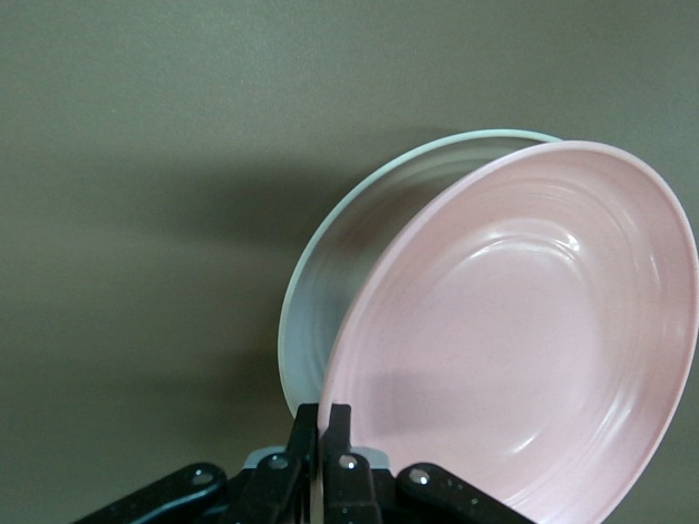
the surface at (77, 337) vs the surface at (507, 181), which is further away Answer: the surface at (77, 337)
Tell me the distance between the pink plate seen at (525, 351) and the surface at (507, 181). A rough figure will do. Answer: 0.09 m
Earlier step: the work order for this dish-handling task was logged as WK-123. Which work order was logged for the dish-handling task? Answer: WK-123
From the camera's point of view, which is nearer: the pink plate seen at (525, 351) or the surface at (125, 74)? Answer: the surface at (125, 74)
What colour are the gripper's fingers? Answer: Black
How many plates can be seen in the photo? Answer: There are two plates.
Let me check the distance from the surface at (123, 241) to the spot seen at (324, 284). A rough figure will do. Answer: 0.09 m
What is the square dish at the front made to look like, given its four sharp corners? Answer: It has no corners; it's round.
